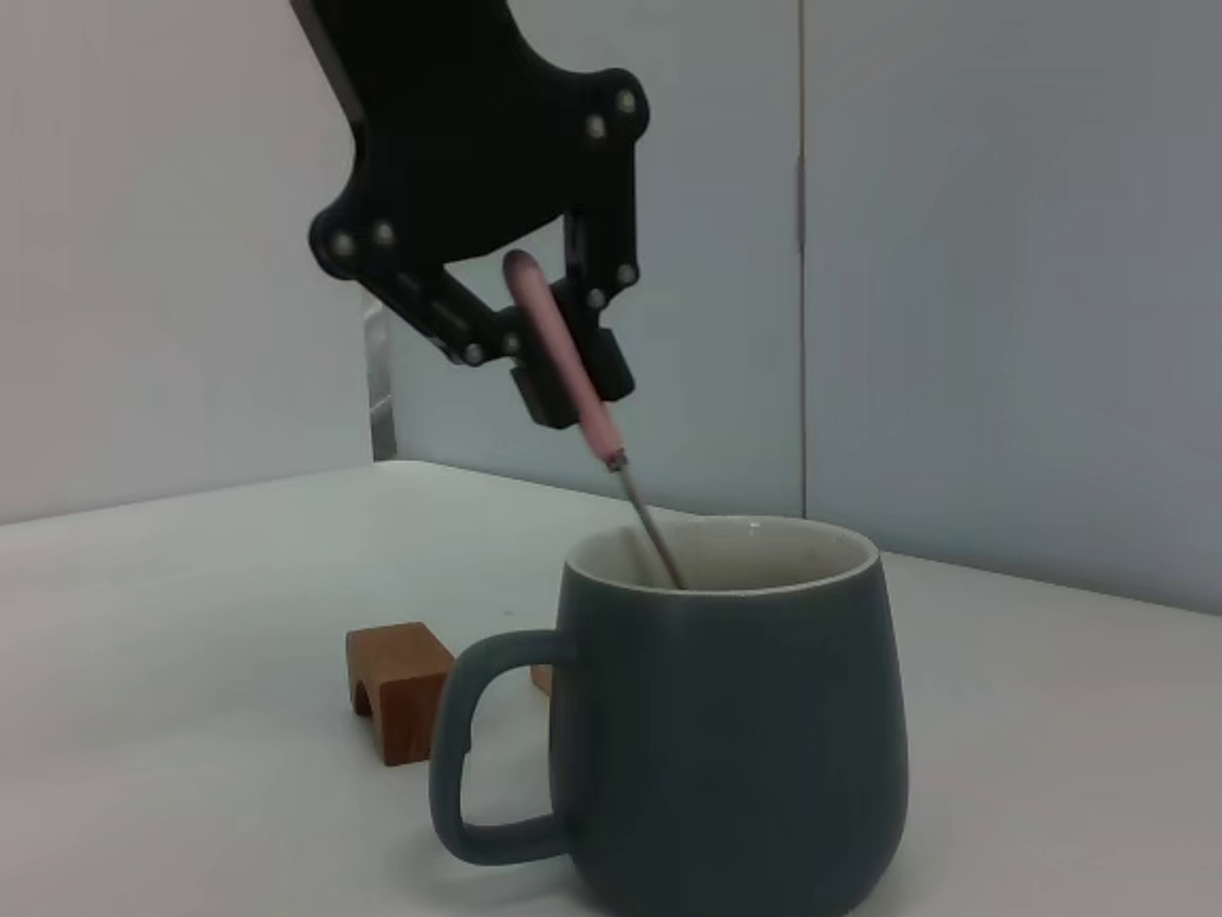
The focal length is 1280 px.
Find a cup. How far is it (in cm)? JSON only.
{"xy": [728, 722], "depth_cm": 29.5}
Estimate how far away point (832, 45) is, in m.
0.638
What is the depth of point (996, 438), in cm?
61.1
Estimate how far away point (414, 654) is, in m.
0.438
